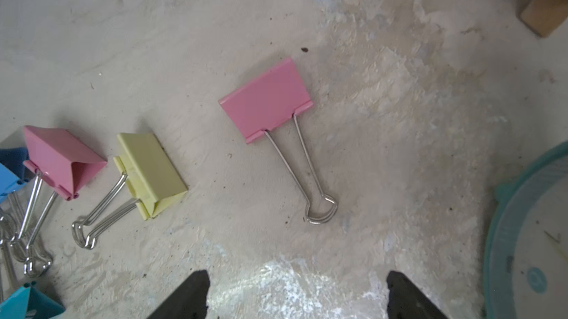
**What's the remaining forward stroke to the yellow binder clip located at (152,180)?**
Still 6.6 cm.

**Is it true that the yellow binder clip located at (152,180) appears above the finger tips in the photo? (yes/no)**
Yes.

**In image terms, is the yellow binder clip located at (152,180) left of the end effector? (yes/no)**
yes

